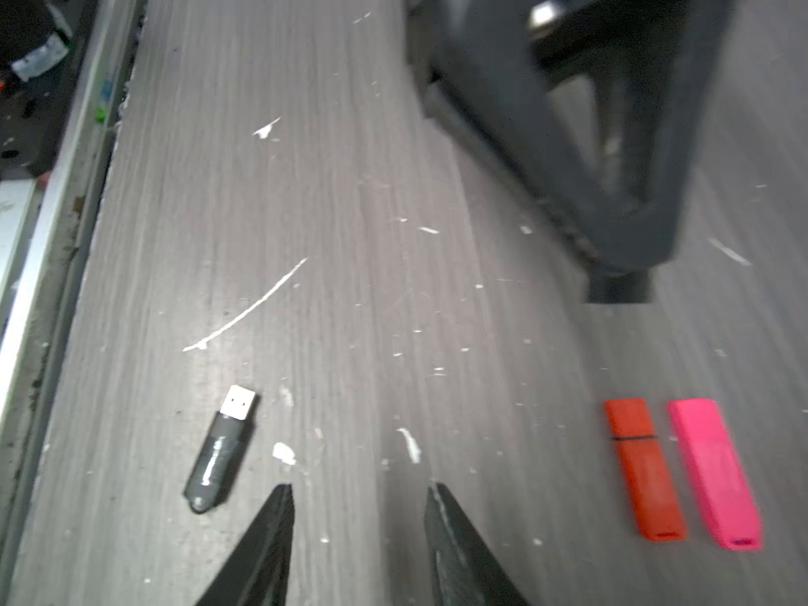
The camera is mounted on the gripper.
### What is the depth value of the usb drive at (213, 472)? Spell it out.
Fifteen centimetres.

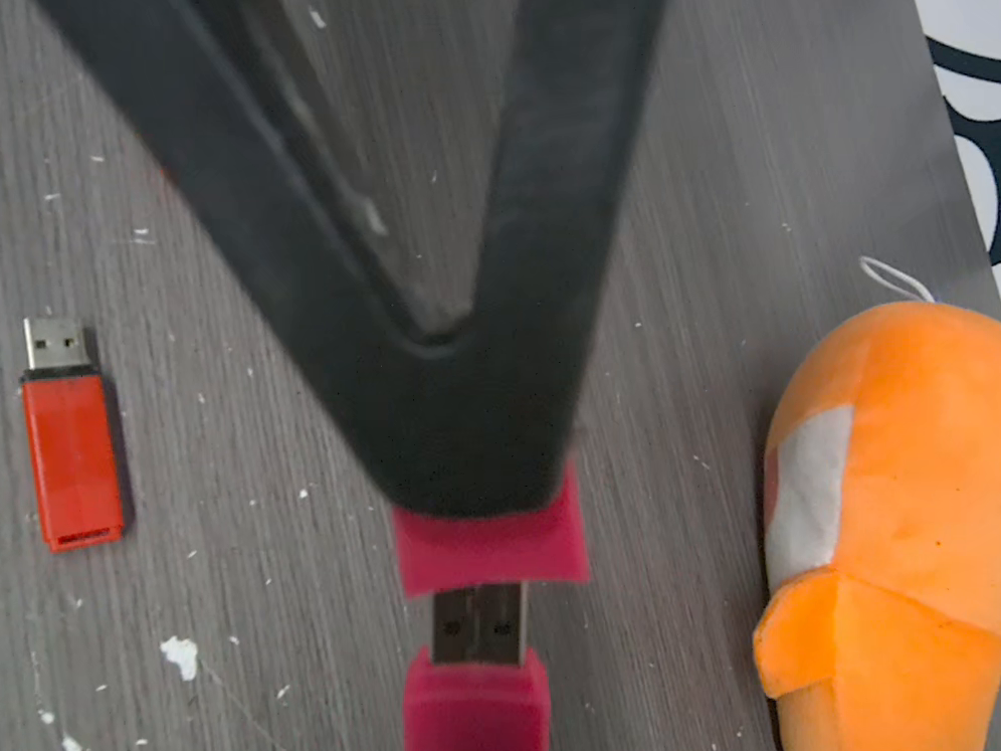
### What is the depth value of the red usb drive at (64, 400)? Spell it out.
Sixteen centimetres.

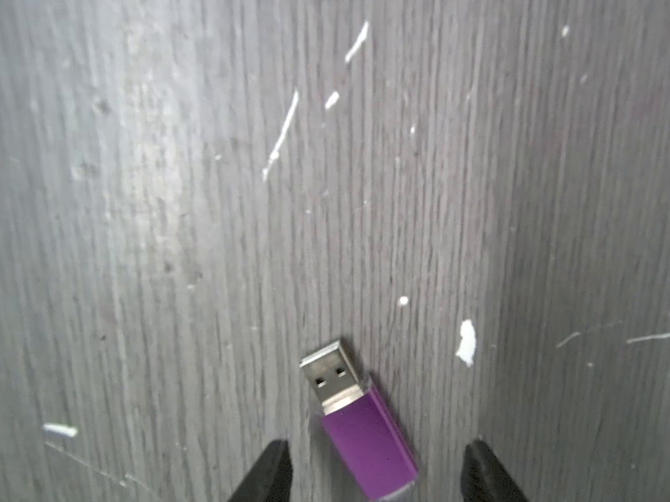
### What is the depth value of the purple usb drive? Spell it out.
Ten centimetres.

